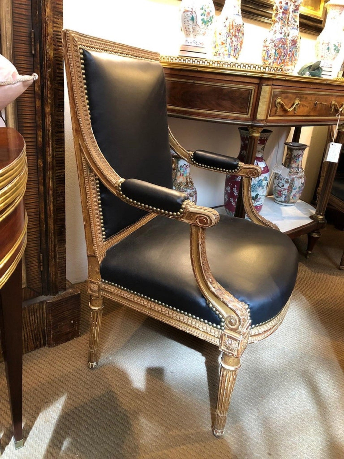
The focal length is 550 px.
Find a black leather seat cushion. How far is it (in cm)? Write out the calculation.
Location: (228, 260)
Edge pixels: (104, 259), (295, 270)
Size in pixels = √((295 − 104)² + (270 − 259)²) = 191 px
True size ≈ 51.2 cm
Depth = focal length × true size / size in pixels = 550 × 51.2 / 191 = 147.4 cm
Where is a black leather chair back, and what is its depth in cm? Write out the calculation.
Location: (128, 126)
Edge pixels: (123, 57), (135, 221)
Size in pixels = √((135 − 123)² + (221 − 57)²) = 164 px
True size ≈ 45.2 cm
Depth = focal length × true size / size in pixels = 550 × 45.2 / 164 = 151.6 cm
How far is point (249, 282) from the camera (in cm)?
137.8
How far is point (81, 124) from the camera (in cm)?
140.5
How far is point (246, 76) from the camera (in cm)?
172.2
